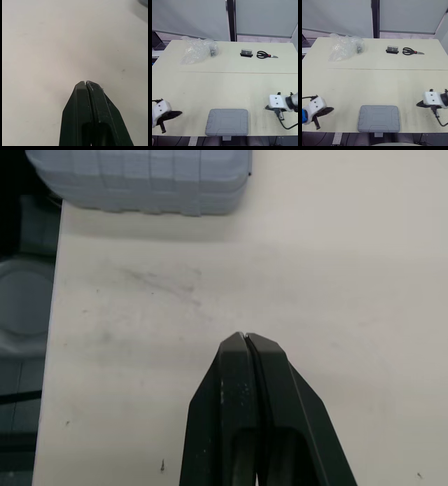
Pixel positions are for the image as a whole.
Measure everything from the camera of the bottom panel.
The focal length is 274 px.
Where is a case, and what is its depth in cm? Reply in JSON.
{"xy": [139, 177], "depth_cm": 14.4}
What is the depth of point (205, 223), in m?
0.18
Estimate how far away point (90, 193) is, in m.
0.16
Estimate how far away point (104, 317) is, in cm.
16.9
